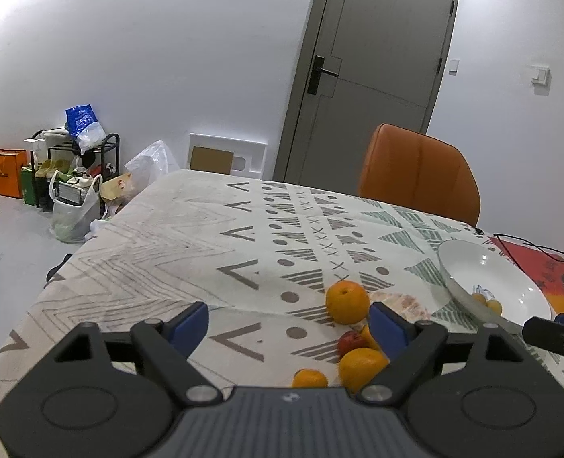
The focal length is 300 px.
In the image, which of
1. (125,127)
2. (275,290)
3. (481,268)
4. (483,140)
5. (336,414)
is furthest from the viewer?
(125,127)

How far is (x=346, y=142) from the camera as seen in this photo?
172.2 cm

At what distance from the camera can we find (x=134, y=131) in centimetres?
160.2

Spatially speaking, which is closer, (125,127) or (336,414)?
(336,414)

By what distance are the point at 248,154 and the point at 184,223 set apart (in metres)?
1.40

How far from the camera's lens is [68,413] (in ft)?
0.14

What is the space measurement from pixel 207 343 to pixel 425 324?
0.571 ft

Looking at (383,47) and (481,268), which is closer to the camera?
(481,268)

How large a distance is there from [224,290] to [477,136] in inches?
58.56

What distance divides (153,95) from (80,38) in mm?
701

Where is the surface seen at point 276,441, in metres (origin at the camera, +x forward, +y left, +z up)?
(0.045, 0.001, -0.039)

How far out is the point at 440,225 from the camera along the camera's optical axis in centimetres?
57.1

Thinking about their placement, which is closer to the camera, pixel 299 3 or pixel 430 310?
pixel 430 310

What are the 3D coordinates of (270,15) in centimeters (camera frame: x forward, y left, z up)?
(135.0, 7.5, 118.7)

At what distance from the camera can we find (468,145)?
50.60 inches

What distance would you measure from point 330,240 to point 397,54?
1631 mm

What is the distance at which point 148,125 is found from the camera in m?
1.60

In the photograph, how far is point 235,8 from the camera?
51.79 inches

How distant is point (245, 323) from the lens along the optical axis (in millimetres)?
247

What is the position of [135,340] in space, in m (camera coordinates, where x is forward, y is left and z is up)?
(0.081, 0.046, -0.035)

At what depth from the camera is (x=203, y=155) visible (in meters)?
1.66

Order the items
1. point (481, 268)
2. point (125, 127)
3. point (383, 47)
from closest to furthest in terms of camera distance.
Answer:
1. point (481, 268)
2. point (383, 47)
3. point (125, 127)

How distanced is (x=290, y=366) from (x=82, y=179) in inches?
63.49
